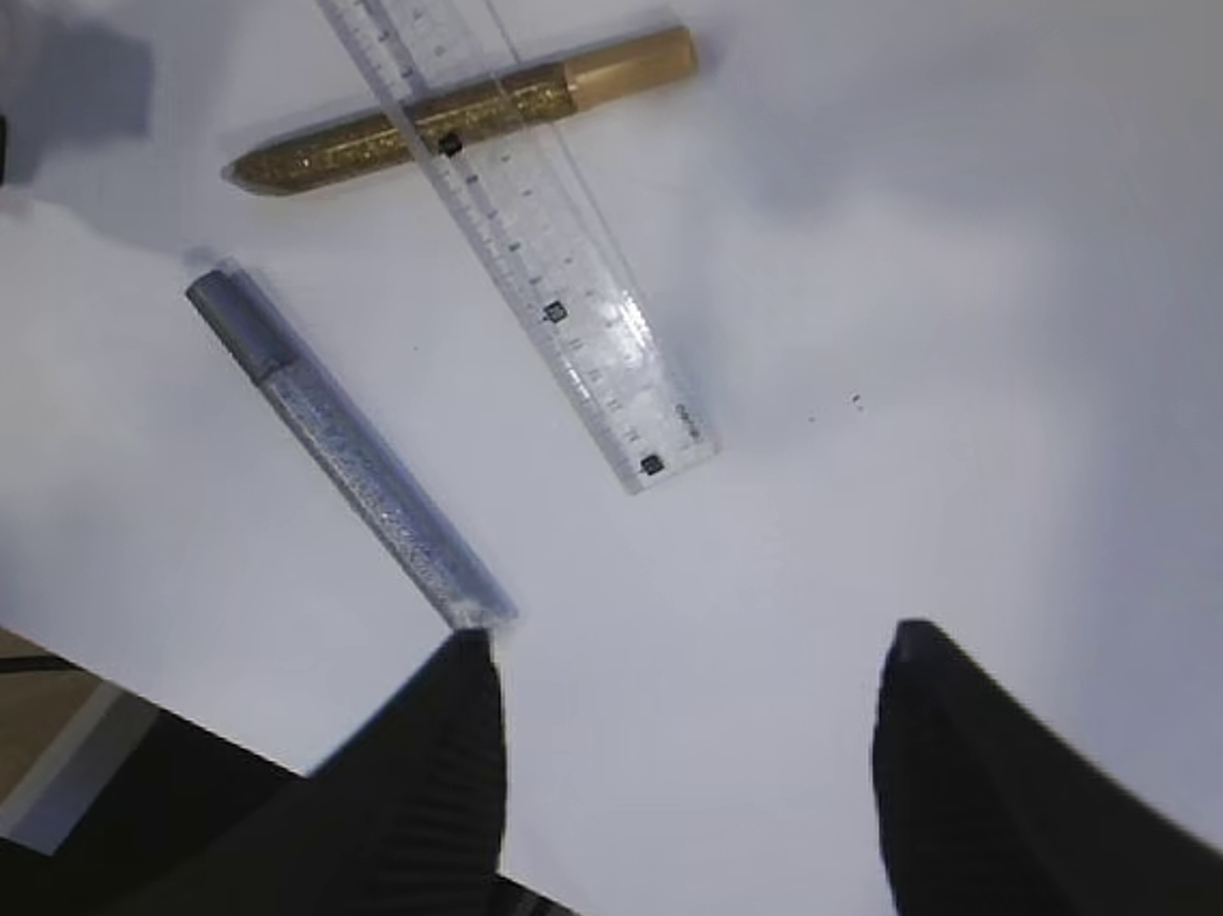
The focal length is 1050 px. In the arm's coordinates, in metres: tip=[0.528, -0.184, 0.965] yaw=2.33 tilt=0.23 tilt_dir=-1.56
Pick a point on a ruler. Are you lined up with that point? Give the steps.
Ruler: pixel (516, 229)
Spot straight below the gripper: (778, 362)
Error right in the picture ~ -0.070 m
Error up in the picture ~ 0.035 m
Picture right, in the arm's axes = (cos(yaw), sin(yaw)) = (cos(2.33), sin(2.33)) = (-0.688, 0.725)
Picture up, in the arm's axes = (-sin(yaw), cos(yaw)) = (-0.725, -0.688)
Move = error right * picture right + error up * picture up = -0.070 * (-0.688, 0.725) + 0.035 * (-0.725, -0.688) = (0.023, -0.075) m
Goal = tip + move = (0.528, -0.184) + (0.023, -0.075) = (0.551, -0.259) m
Length of the move = sqrt(0.023**2 + (-0.075)**2) = 0.078 m
Lined up (within 0.02 m)? 0.078 >= 0.02, so no
